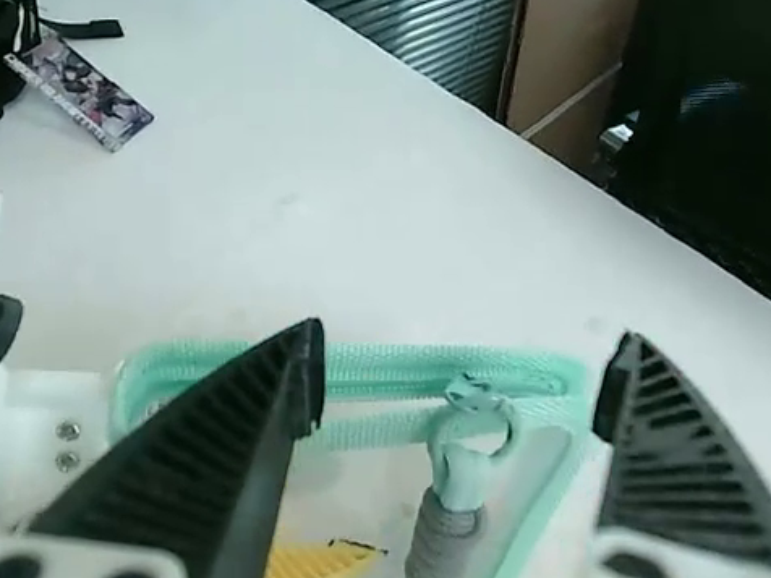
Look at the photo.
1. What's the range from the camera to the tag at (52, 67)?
539 millimetres.
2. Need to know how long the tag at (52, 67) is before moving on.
94 millimetres.
